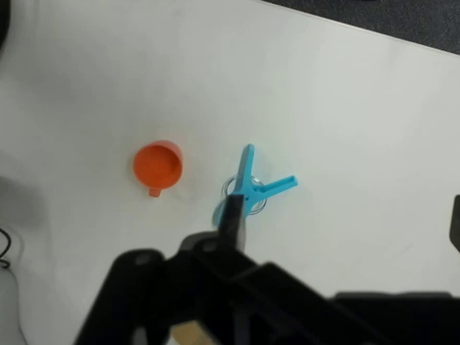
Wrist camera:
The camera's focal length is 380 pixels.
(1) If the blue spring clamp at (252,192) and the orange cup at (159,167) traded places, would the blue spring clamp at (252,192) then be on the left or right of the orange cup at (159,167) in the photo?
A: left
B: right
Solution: A
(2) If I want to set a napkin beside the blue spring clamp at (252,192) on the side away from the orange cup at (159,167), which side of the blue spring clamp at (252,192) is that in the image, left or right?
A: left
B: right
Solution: B
